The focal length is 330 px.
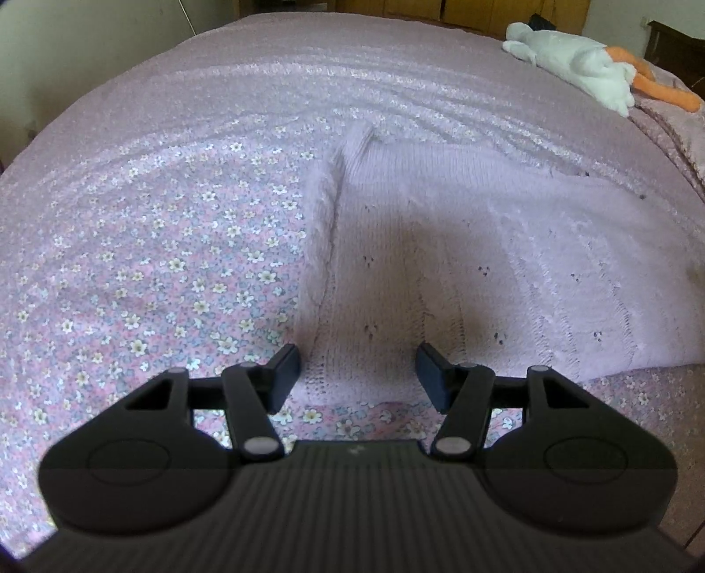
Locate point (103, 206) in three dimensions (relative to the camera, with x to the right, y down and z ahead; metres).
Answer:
(-0.243, -0.064, 0.239)

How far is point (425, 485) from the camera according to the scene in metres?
0.048

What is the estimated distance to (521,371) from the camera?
0.157m

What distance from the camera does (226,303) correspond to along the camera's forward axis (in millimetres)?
192

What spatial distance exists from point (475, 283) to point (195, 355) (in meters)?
0.172

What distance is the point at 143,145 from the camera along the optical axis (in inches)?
11.75

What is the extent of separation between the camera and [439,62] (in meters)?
0.573

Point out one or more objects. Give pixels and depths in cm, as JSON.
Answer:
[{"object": "pale lilac knitted garment", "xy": [462, 247], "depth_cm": 21.0}, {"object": "pink floral bedspread", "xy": [145, 264], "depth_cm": 20.4}]

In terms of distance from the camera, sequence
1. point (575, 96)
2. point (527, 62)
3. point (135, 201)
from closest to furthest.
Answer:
point (135, 201), point (575, 96), point (527, 62)

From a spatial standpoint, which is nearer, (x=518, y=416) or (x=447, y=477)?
(x=447, y=477)

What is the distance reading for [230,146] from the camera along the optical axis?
0.962ft

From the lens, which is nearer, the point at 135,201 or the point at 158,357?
the point at 158,357

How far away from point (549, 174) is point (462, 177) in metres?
0.126

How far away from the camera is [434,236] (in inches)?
8.41

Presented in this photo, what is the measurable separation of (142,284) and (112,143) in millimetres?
262

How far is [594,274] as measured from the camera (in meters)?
0.208

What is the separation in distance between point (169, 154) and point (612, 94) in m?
1.083

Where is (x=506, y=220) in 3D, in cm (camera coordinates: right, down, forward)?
(11.8, -4.2, 23.9)
